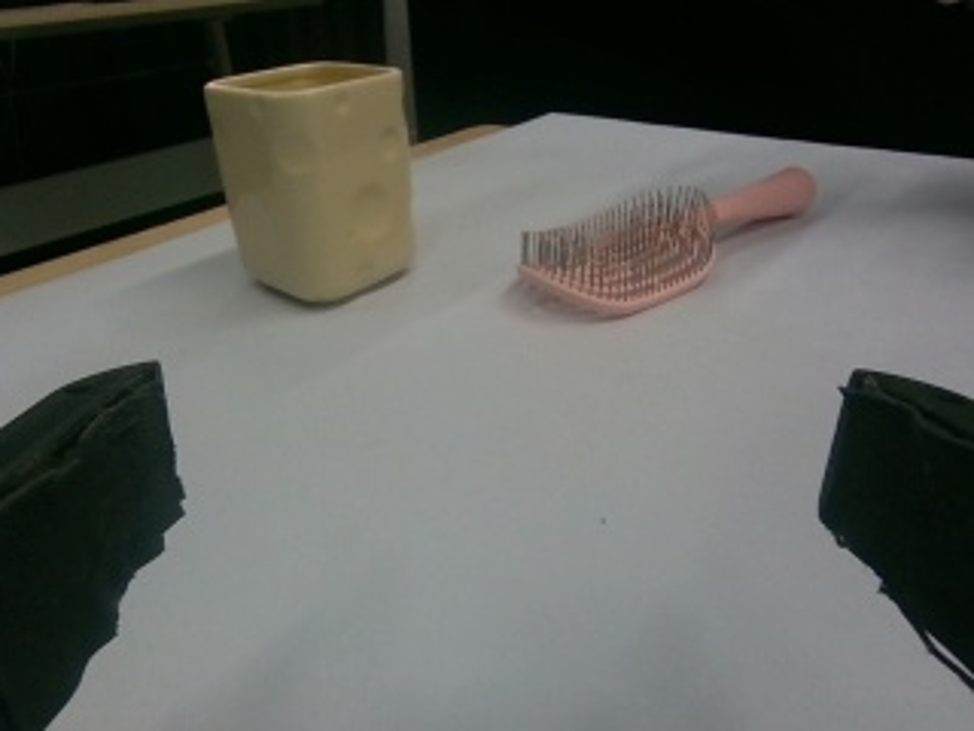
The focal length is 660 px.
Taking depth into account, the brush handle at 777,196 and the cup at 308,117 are 29.2 cm apart.
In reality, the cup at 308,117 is 10.1 cm wide.
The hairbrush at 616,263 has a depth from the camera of 36.1 cm.
